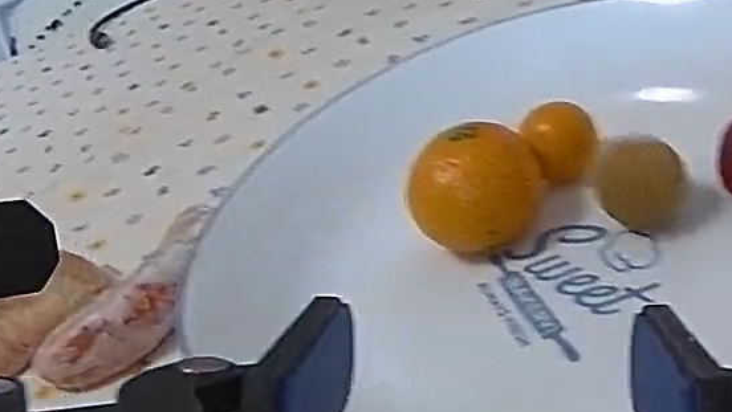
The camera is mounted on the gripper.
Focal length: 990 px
Input: If you cut out the mandarin near <472, 186> and the brownish round fruit near <642, 182> and pasted them in a row reversing their left-to-right order, which would be leftmost, the brownish round fruit near <642, 182> or the mandarin near <472, 186>?
A: the mandarin
B: the brownish round fruit
Output: B
Input: If the brownish round fruit near <642, 182> slid into the mandarin near <472, 186>, which way would the mandarin near <472, 186> get knocked from the camera's view, right or left?
A: left
B: right
Output: A
